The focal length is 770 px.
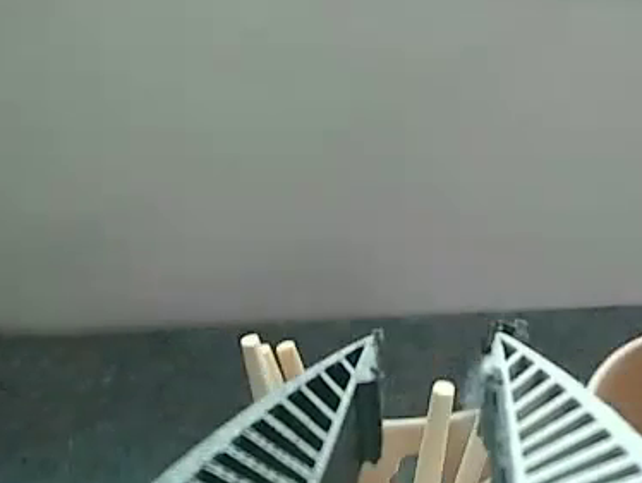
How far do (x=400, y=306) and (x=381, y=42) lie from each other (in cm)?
16.7

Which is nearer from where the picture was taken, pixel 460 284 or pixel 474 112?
pixel 474 112

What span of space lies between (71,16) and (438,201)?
0.20 metres

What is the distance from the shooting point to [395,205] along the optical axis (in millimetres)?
411

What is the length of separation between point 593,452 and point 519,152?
1.027 ft

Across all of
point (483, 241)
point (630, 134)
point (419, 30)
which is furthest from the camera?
point (483, 241)

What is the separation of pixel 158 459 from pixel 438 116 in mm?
216

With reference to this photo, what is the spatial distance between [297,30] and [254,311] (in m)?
0.17

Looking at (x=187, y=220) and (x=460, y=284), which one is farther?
(x=460, y=284)

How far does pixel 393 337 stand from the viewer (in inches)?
17.57

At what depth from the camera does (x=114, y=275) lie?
0.43 m

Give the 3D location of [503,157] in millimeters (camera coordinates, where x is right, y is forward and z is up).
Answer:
(95, 397, 44)

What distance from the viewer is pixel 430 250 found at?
43.2cm

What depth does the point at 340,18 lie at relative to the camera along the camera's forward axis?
34.6cm

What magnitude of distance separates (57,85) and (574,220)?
27.3cm

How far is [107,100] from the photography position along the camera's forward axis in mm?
366

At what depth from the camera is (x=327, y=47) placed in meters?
0.35

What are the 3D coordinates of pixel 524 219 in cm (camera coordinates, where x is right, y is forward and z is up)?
(11.3, 42.2, 1.2)

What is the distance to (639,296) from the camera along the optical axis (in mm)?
466

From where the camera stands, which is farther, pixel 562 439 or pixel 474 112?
pixel 474 112

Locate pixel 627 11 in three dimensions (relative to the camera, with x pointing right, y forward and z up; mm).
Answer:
(143, 349, 108)

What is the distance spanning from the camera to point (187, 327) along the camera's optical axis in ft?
1.50

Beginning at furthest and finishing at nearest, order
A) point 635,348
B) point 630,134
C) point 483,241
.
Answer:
point 483,241 → point 630,134 → point 635,348
